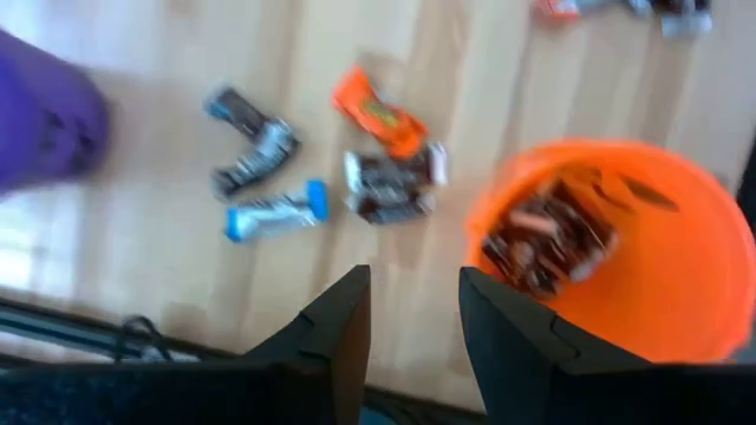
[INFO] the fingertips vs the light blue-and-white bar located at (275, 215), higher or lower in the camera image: Lower.
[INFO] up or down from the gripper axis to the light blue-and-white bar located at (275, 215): Down.
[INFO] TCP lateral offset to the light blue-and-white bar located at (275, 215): Left by 95mm.
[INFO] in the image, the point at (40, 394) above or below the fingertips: Below.
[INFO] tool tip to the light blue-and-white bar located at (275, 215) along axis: 190mm.
